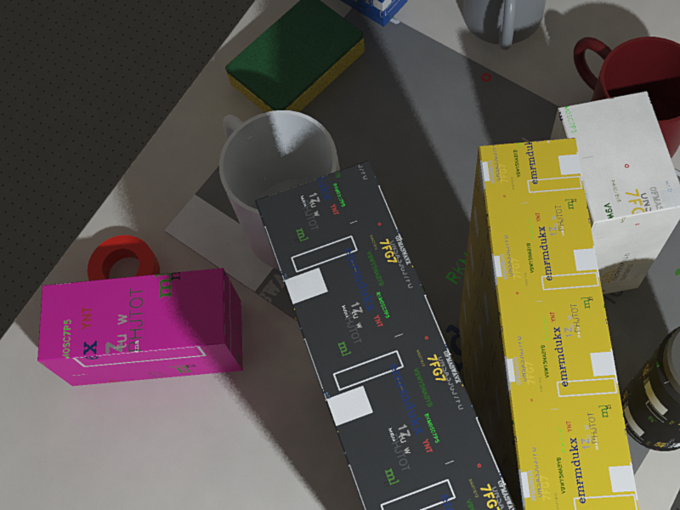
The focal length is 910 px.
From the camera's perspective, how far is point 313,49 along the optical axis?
0.823 meters

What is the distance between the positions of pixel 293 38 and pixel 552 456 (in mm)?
530

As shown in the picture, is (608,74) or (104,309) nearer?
(104,309)

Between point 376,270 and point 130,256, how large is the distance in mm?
411

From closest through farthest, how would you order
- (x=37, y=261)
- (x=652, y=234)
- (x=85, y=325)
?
1. (x=652, y=234)
2. (x=85, y=325)
3. (x=37, y=261)

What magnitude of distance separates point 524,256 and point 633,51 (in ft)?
1.249

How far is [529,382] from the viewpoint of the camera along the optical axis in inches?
16.47

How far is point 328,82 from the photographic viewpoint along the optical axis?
83.5 cm

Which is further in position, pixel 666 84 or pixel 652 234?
pixel 666 84

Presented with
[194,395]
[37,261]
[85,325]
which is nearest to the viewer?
[85,325]

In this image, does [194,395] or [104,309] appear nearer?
[104,309]

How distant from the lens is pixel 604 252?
653 millimetres

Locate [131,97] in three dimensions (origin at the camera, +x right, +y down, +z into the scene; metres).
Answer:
(-0.432, -0.326, 1.889)

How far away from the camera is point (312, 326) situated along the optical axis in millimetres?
421

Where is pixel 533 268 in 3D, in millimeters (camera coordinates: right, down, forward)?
(93, 6, 440)

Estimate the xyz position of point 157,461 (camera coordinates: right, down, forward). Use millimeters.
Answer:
(-144, 163, 720)

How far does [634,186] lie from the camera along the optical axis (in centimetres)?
60.7

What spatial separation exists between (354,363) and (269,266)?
370 mm

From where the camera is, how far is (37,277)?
5.730 feet

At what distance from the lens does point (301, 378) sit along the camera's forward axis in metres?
0.737

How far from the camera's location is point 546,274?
438 mm

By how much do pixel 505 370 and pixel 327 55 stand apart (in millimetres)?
465

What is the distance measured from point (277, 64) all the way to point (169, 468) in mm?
363
